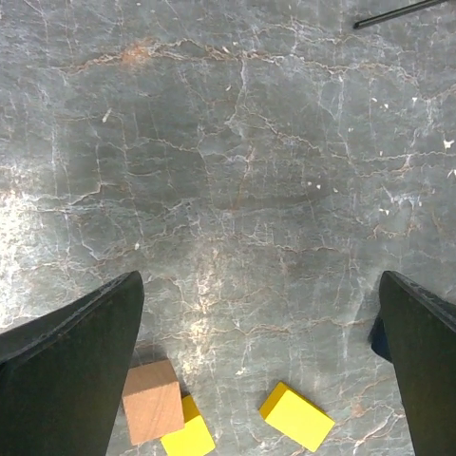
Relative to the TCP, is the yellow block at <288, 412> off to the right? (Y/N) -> Y.
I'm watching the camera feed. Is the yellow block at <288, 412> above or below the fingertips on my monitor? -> Below.
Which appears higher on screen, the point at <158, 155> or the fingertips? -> The point at <158, 155>.
